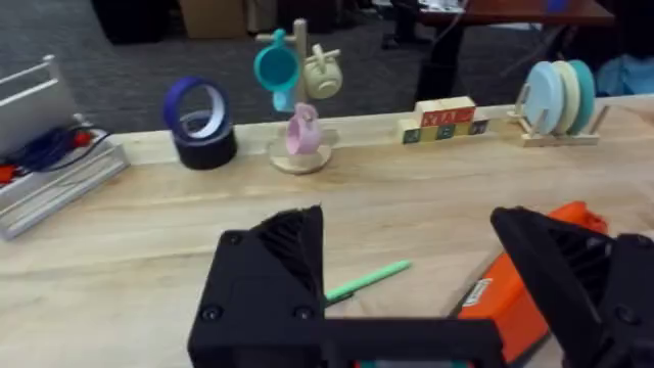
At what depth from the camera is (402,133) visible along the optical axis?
24.03 inches

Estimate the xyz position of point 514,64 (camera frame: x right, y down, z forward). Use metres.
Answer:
(1.323, -0.854, 2.586)

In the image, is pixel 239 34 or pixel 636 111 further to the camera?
pixel 239 34

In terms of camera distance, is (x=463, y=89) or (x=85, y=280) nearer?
(x=85, y=280)

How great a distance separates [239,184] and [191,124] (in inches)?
5.43

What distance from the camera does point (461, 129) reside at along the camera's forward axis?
2.054ft

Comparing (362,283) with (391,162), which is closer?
(362,283)

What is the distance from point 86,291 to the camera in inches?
16.96

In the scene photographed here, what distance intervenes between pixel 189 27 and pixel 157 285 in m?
2.99

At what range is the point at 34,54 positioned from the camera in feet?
9.35

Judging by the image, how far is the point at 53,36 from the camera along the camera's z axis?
121.33 inches

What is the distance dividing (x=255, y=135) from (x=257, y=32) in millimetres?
2734

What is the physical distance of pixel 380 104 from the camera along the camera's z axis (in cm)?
227.4

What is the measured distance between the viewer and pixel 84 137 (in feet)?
1.81

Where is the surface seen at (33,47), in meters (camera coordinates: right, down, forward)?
(-2.298, -1.108, 2.938)

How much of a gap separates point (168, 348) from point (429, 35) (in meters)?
3.04

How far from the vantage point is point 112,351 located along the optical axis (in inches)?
15.11
